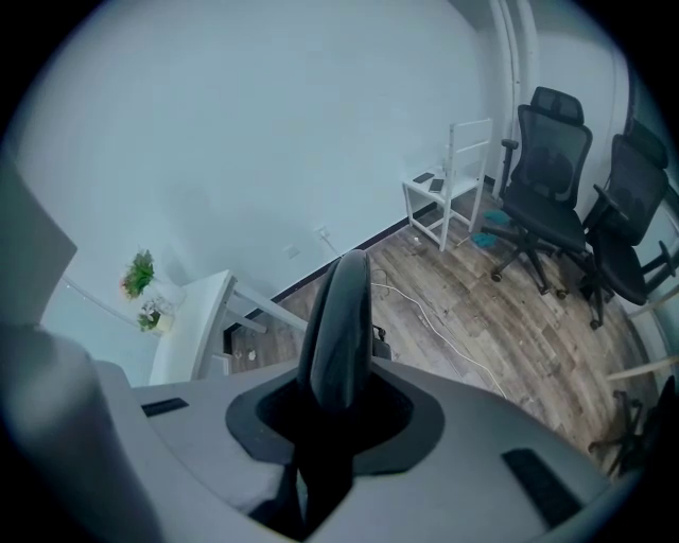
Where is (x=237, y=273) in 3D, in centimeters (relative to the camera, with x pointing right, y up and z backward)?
(-73.8, 1.4, -105.0)

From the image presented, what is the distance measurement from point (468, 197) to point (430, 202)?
47.4 cm

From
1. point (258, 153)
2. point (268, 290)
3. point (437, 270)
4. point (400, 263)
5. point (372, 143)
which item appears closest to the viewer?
point (258, 153)

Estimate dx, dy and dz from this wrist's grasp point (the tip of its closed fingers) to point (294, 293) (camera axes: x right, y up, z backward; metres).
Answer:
(-0.387, -0.110, -1.281)

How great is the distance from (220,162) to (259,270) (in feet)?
2.449

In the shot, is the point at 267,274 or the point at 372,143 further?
the point at 267,274

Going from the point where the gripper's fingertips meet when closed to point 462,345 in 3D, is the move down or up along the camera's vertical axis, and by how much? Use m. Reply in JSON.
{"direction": "down", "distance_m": 0.347}

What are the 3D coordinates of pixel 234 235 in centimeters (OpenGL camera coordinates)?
(-64.0, 24.1, -87.4)

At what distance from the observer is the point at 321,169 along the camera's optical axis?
803 millimetres

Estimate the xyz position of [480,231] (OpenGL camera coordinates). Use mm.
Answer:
(1125, 345, -1010)

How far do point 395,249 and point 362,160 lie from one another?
0.705m

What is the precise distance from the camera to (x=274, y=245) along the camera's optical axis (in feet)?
3.370

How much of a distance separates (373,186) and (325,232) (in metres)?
0.464

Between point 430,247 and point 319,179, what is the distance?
3.047 ft

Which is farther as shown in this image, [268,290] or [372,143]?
[268,290]

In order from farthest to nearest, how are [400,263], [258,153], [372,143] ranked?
1. [400,263]
2. [372,143]
3. [258,153]

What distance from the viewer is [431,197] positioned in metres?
0.852

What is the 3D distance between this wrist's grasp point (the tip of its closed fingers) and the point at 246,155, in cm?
92.4

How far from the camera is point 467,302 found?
835 millimetres

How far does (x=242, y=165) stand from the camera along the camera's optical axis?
636mm

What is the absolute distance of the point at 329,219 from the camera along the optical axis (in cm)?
104.2

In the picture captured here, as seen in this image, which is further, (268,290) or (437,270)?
(268,290)

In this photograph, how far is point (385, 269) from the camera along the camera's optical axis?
1.179 metres

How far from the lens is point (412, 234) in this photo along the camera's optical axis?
4.122 feet

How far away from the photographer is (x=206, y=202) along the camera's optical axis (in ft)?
2.197

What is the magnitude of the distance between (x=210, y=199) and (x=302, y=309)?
0.982 m

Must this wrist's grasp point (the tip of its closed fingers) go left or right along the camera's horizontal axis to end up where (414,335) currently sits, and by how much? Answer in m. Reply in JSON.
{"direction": "right", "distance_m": 0.458}
